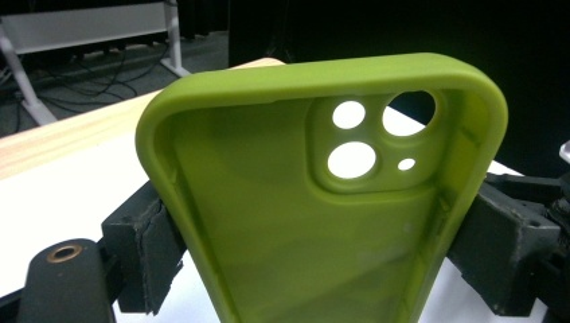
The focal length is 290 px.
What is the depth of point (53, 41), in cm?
131.9
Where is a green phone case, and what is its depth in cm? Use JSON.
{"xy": [323, 202], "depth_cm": 8.1}
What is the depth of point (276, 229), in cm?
8.6
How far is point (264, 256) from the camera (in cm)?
9.2
